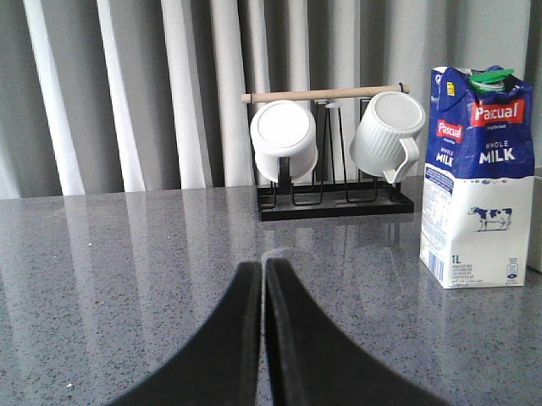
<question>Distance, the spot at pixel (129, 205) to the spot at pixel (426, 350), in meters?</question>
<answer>about 0.536 m</answer>
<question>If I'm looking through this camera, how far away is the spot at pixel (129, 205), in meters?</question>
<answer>about 0.706 m</answer>
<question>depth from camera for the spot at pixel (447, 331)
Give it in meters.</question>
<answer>about 0.335 m</answer>
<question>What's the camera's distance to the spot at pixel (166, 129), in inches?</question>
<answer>about 31.0 in</answer>
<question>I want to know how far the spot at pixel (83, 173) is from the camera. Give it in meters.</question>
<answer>about 0.775 m</answer>
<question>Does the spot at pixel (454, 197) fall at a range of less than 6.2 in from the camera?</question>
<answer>no</answer>
